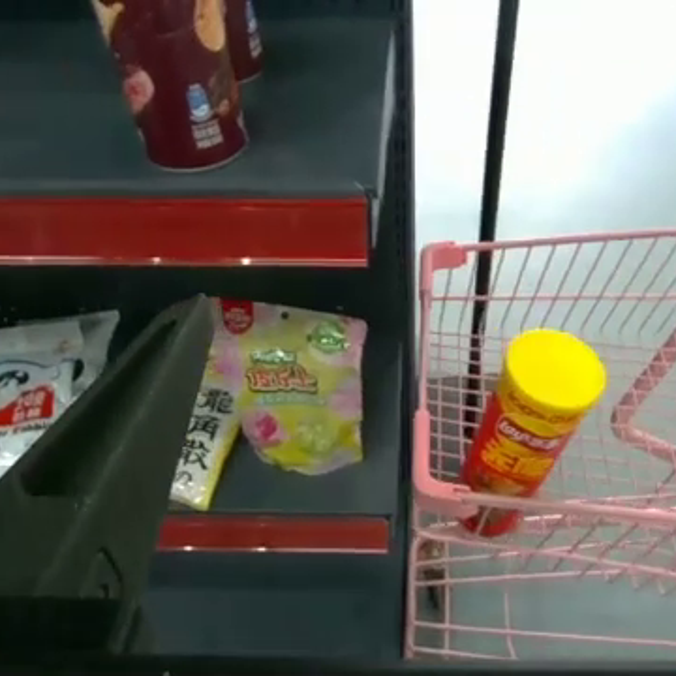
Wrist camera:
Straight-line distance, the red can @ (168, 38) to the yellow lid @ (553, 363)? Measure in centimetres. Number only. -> 30.3
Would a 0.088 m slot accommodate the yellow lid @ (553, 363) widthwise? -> yes
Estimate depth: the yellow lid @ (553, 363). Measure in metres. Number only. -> 0.421
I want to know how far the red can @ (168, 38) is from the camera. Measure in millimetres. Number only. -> 322
